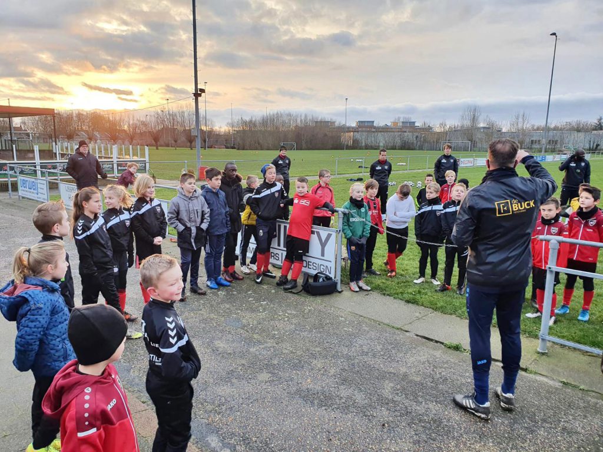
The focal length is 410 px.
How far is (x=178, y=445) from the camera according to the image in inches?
99.7

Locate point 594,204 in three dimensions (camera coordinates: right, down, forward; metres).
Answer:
(3.64, -0.27, 5.13)

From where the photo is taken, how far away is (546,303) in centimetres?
434

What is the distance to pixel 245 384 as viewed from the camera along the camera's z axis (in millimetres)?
3842

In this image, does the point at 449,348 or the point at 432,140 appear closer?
the point at 449,348

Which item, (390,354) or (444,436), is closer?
(444,436)

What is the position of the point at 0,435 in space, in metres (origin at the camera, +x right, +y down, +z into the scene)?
(-2.23, 1.55, 3.06)

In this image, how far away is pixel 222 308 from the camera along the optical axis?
5.70 m

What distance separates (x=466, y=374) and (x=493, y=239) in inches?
62.7

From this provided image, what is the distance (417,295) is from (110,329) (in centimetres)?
499

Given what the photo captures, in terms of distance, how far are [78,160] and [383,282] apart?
864cm

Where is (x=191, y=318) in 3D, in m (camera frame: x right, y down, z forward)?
(-1.43, 1.19, 5.34)

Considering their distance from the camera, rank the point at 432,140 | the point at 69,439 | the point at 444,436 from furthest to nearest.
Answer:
the point at 432,140, the point at 444,436, the point at 69,439

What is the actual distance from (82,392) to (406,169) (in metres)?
33.8

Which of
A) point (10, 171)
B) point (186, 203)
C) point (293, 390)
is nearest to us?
point (293, 390)

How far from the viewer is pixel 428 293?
624 cm

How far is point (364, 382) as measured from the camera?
388 cm

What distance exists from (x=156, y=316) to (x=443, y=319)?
4028 mm

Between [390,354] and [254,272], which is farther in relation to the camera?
[254,272]

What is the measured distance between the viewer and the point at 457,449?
3.01 meters

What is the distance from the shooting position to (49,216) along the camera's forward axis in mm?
3506

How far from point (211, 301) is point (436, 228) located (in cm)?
366

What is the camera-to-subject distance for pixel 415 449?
3012 millimetres
